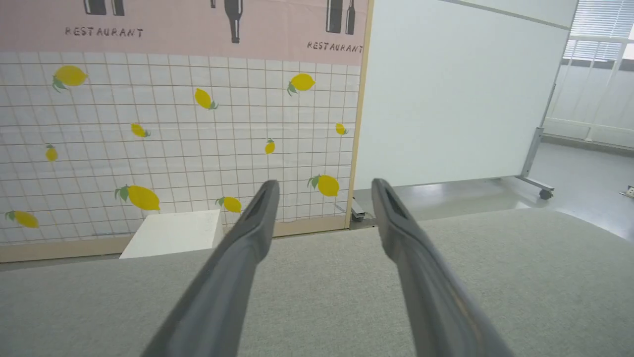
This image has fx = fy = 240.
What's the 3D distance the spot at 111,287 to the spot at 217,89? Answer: 555 mm
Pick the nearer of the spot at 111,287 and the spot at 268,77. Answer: the spot at 111,287
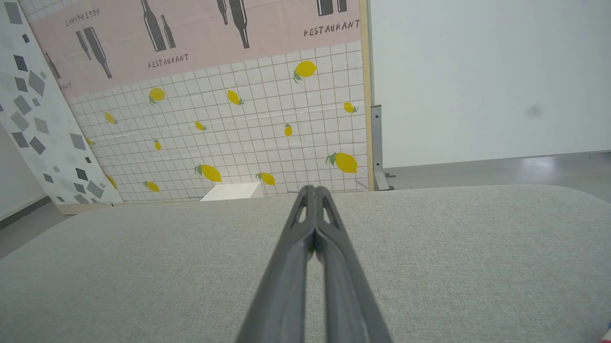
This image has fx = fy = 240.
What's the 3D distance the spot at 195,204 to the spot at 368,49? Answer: 671 mm
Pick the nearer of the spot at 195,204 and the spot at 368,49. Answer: the spot at 195,204
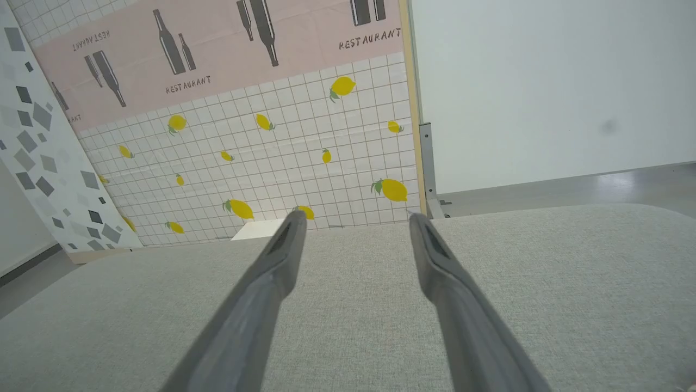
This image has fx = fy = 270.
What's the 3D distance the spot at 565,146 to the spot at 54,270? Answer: 2510 mm
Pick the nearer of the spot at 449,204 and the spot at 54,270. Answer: the spot at 449,204
